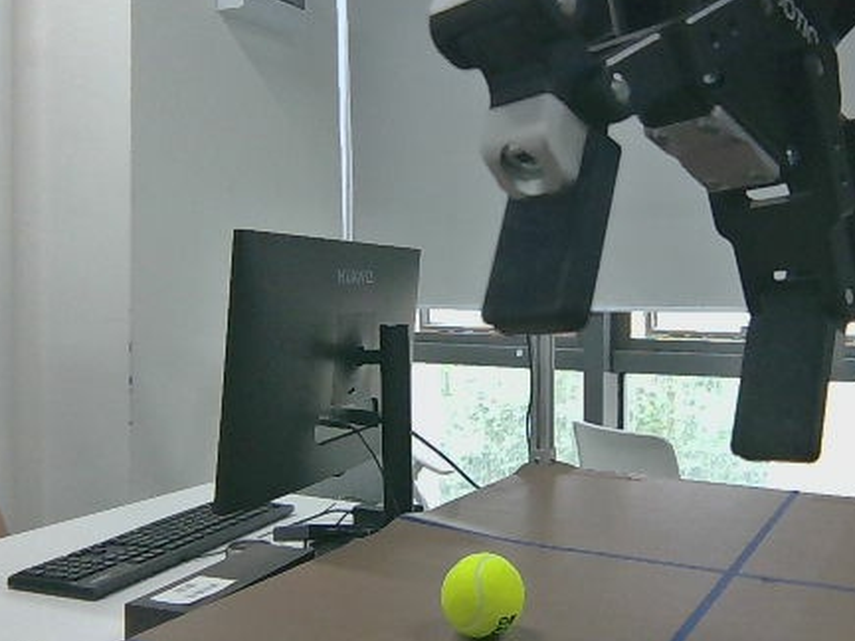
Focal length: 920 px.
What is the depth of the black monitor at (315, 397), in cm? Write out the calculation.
Actual span ≈ 31.1 cm
Endpoints: (313, 483), (321, 239)
Apparent span = √((321 - 313)² + (483 - 239)²) = 244 px
Distance from the camera = focal length · actual span / apparent span = 920 · 31.1 / 244 = 117.3 cm
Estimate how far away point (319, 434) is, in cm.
118.6
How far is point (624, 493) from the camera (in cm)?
124.9
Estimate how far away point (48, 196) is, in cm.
232.0
